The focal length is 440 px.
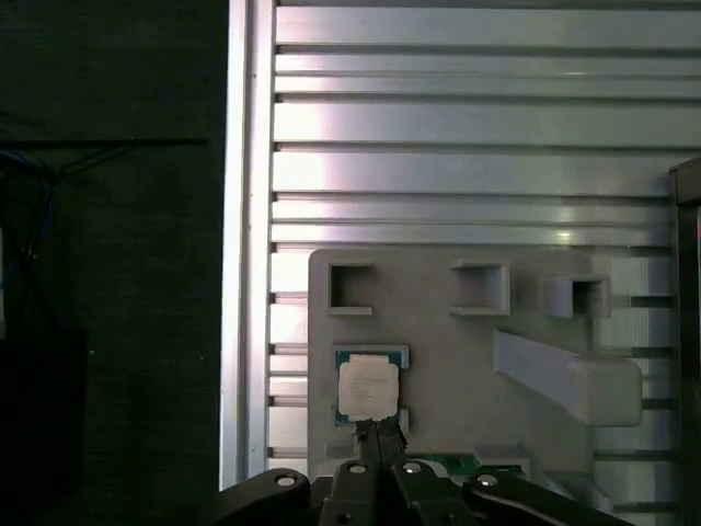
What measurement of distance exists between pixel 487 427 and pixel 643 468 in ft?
0.417

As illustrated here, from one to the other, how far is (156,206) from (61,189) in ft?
0.889

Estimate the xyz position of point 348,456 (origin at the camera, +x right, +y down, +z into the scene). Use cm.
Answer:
(0.0, 13.7, 31.4)

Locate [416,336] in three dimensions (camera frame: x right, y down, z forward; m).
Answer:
(0.052, 0.053, 0.331)

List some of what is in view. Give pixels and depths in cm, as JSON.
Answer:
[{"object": "tray", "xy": [438, 329], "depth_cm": 33.1}]

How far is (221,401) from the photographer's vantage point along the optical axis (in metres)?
0.337

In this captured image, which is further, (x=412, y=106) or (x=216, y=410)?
(x=216, y=410)

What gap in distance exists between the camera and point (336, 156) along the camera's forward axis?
13.54 inches

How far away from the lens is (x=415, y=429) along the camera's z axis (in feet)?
1.077

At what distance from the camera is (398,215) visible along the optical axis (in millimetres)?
342

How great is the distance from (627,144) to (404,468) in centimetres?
34.3

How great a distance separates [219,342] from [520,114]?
0.997 metres

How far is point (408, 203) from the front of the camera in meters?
0.343

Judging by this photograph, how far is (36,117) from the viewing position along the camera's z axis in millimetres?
1203

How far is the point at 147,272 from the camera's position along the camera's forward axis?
3.835 ft

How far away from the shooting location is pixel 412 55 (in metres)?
0.347

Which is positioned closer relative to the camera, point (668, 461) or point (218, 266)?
point (668, 461)
